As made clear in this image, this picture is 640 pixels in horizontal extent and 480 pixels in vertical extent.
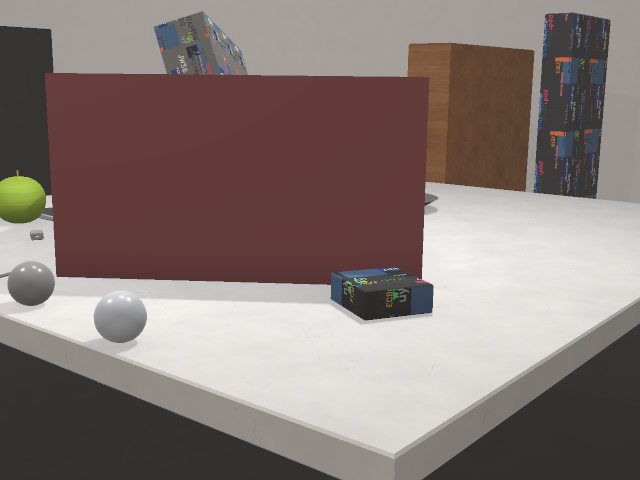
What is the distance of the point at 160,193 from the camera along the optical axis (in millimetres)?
840

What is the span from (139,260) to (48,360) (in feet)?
0.632

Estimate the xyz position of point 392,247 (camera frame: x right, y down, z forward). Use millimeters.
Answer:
(77, 8, 834)

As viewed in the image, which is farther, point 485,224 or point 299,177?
point 485,224

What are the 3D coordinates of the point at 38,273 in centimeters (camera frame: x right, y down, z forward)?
(-26.5, 3.1, 74.0)

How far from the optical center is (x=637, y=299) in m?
0.804

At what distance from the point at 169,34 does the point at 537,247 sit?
21.49 inches

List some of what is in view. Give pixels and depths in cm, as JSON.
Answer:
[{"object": "ball", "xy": [120, 317], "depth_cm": 63.1}]

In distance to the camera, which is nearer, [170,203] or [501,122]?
[170,203]

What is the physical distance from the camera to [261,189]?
0.832 meters

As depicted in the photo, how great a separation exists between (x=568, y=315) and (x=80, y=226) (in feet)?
1.687

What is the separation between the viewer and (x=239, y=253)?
2.779 ft

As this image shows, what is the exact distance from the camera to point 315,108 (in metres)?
0.811

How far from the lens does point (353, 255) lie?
0.838 meters

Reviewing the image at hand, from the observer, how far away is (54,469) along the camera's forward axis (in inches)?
65.85

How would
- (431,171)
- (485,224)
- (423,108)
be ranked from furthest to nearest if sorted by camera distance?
(431,171), (485,224), (423,108)

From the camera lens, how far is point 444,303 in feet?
2.559

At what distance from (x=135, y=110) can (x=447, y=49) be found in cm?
149.9
